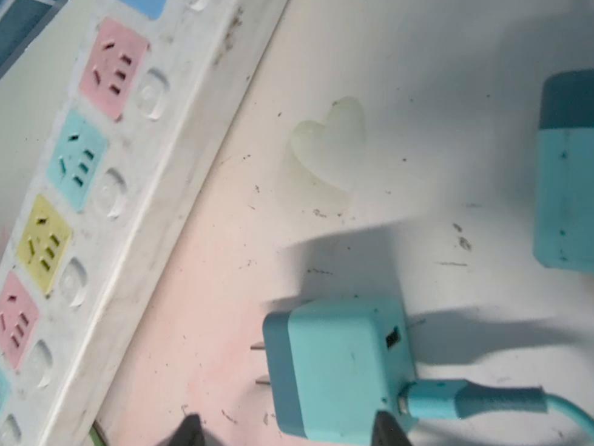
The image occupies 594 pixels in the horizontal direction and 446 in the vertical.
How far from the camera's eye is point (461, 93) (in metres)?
0.135

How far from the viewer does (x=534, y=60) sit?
124 mm

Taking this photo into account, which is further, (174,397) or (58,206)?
(174,397)

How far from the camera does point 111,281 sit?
0.176 meters

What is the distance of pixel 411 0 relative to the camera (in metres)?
0.142

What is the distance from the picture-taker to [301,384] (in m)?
0.143

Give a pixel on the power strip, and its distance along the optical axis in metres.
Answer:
(187, 171), 0.172 metres

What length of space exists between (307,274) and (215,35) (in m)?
0.094

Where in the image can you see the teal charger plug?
(339,367)

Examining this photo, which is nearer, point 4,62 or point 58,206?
point 58,206

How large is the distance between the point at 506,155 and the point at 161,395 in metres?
0.201

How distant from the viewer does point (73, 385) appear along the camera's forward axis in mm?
193

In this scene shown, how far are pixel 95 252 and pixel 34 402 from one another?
0.085m

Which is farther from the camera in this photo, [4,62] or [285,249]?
[4,62]

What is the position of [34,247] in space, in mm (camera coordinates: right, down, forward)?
(-131, 11, 201)

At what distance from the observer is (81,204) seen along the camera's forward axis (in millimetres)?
183

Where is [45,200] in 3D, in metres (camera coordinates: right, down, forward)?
(-0.124, -0.011, 0.196)

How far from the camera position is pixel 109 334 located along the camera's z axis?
192mm

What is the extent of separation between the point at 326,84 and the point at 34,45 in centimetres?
24.2
